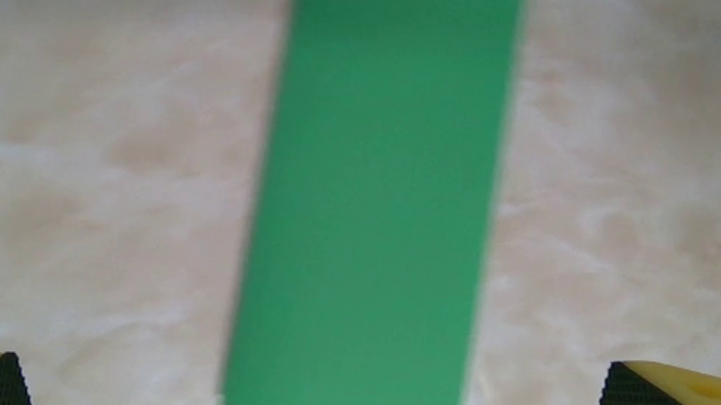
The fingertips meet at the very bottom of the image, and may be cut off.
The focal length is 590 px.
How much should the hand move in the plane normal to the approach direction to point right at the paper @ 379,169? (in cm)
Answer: 2.7 centimeters to the right and 3.0 centimeters down
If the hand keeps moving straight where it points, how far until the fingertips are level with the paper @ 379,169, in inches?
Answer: 5.6 inches
